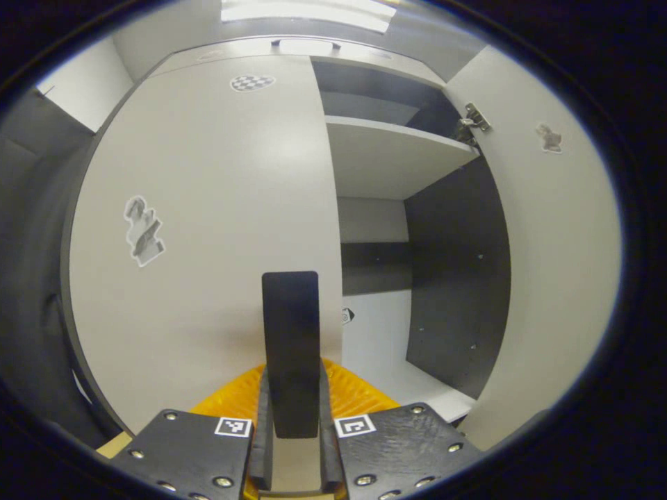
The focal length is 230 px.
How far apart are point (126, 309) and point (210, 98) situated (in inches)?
9.88

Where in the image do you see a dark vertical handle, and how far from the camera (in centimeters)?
(291, 348), 10.1 centimeters

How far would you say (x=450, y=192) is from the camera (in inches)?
14.16

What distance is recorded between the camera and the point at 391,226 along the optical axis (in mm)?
526

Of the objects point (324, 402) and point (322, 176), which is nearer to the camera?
point (324, 402)

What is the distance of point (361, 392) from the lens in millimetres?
89

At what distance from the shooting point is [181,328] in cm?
12.4

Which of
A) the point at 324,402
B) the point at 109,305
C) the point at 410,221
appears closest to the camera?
the point at 324,402

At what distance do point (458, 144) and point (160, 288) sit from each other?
0.421 meters

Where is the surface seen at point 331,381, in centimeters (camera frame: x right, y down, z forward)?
(0.2, 8.1, 10.2)

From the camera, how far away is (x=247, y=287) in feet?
0.466

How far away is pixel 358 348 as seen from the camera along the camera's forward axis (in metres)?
0.489

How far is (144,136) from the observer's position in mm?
134

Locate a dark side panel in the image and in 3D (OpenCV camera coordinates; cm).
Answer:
[457, 278], at (23.0, 5.5, 36.0)

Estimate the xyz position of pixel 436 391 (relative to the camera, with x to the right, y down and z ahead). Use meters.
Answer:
(0.223, 0.305, 0.318)

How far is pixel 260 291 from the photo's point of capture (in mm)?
144

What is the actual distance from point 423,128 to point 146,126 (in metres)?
0.476

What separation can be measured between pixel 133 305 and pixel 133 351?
0.048 m

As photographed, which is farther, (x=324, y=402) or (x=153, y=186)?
(x=153, y=186)

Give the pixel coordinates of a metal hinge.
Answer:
(472,121)
